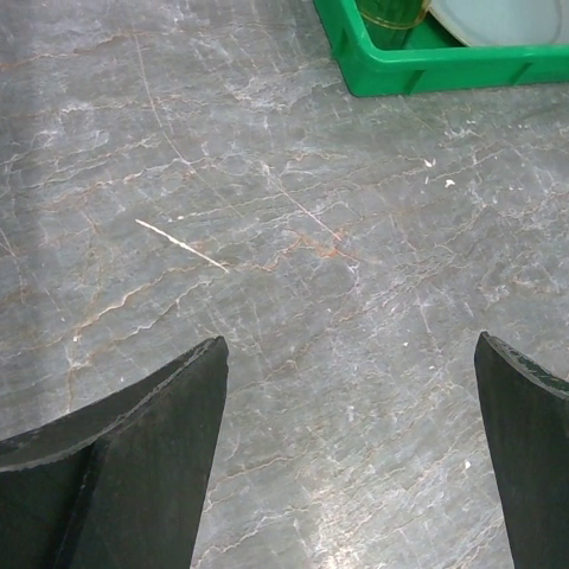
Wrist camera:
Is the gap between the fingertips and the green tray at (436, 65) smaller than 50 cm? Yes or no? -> yes
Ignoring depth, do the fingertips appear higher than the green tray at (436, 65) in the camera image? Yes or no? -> no
